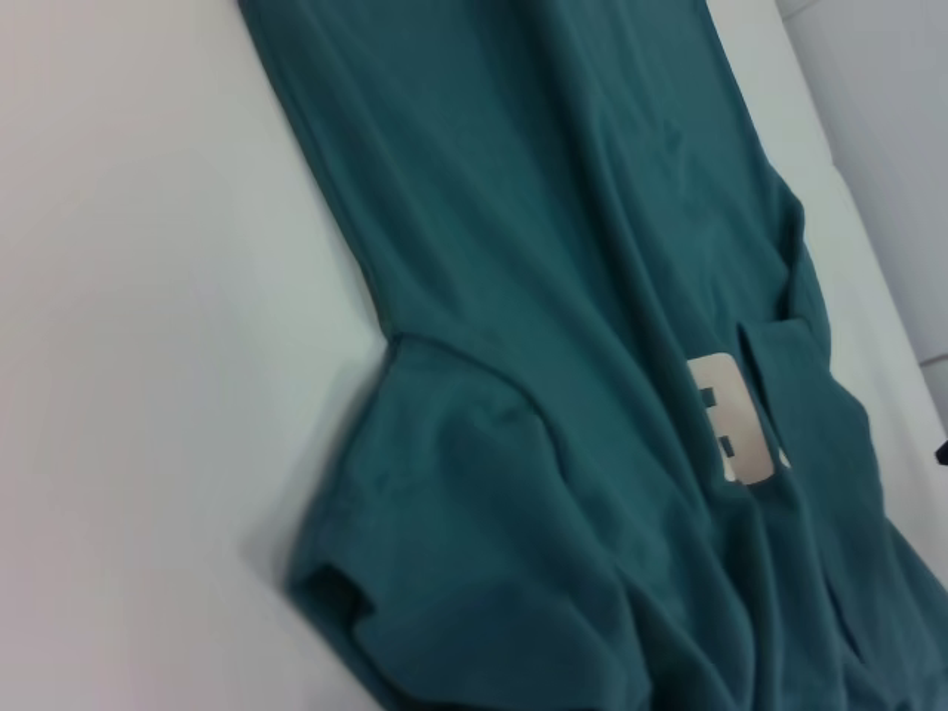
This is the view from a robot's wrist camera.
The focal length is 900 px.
real length of the letters at pixel column 729, row 419 in metres?

0.054 meters

need width of the letters at pixel column 729, row 419
Answer in metres.

0.020 meters

depth from camera for the blue shirt at pixel column 593, row 369
Answer in metres.

0.318 meters

